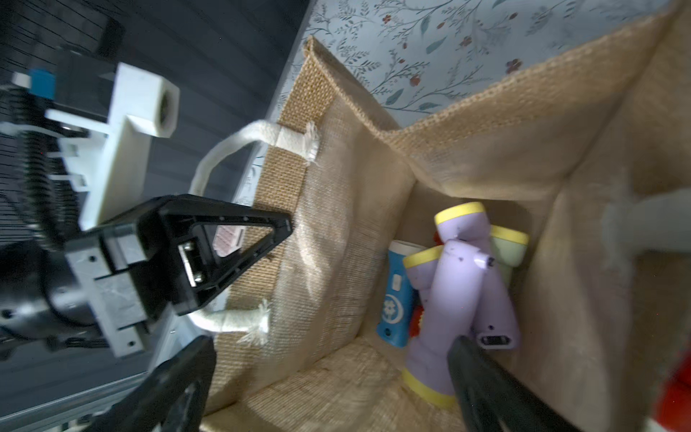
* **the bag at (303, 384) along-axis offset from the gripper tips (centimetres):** 6.9
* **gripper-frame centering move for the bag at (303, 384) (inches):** 1.2 to the left, 5.6 down
